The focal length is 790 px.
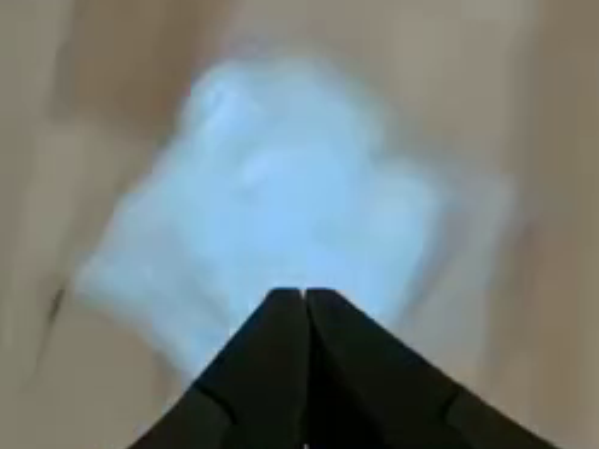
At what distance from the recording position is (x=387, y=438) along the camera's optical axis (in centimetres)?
6.7

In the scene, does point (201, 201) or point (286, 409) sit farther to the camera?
point (201, 201)

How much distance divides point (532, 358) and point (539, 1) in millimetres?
109

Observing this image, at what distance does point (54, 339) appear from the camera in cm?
20.2

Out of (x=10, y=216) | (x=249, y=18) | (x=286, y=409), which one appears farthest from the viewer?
(x=249, y=18)

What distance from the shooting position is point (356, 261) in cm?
22.5

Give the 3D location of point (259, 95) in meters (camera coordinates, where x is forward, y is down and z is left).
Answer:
(0.221, -0.037, 0.012)

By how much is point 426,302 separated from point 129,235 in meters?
0.087

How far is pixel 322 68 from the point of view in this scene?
0.227 meters

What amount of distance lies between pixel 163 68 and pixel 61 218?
5.0 centimetres

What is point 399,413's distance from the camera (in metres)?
0.071

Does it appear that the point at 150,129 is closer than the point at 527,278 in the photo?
Yes

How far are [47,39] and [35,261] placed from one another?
61mm

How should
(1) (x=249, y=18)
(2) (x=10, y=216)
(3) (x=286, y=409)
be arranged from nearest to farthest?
(3) (x=286, y=409) < (2) (x=10, y=216) < (1) (x=249, y=18)

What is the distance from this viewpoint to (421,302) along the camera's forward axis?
230mm

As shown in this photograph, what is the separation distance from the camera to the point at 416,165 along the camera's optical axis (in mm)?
232

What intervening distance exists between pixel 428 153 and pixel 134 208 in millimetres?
88

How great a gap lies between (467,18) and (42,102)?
12.9 cm

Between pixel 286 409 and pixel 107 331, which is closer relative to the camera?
pixel 286 409

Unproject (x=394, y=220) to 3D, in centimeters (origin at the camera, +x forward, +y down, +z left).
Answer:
(22.9, -0.1, -2.7)

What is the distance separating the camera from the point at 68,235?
8.07 inches

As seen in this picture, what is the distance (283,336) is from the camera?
88 millimetres

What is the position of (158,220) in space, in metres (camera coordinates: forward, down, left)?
(0.211, -0.001, 0.039)
